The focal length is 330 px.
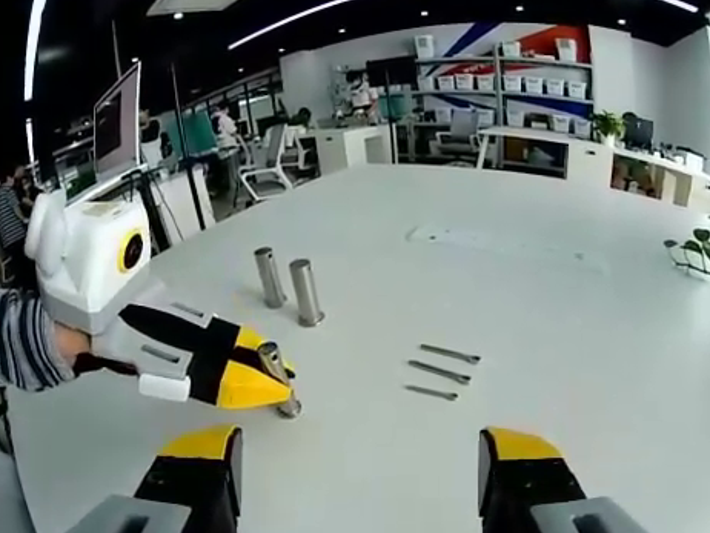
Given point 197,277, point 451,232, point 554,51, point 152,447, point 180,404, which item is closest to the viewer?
point 152,447

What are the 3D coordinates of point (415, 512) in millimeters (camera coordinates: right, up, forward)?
(36, -137, 142)

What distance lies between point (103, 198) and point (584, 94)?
214.51 inches

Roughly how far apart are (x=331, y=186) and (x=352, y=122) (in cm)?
396.6

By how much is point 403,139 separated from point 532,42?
288.5 cm

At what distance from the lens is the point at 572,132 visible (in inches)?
147.94

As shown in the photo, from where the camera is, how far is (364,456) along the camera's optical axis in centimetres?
18.1

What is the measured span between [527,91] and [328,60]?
3686mm

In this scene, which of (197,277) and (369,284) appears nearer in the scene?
(369,284)

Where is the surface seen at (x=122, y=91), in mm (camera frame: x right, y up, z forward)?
(-539, 427, 534)

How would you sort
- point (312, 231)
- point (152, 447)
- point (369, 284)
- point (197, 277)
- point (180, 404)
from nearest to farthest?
point (152, 447) → point (180, 404) → point (369, 284) → point (197, 277) → point (312, 231)

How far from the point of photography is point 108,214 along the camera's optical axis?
5.46 inches

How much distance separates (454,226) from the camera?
1.677 ft

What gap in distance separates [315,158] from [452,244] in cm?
353.8

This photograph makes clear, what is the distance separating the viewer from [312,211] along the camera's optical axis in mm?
663

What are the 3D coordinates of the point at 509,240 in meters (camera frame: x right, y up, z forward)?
(0.232, 0.042, 0.450)

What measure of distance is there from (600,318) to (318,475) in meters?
0.30

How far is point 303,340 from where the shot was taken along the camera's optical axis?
29.6 centimetres

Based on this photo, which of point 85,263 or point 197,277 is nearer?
point 85,263

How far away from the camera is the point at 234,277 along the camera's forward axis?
1.420ft

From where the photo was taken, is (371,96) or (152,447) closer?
(152,447)

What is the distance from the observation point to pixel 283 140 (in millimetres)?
2404

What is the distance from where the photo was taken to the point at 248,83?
17.438 feet
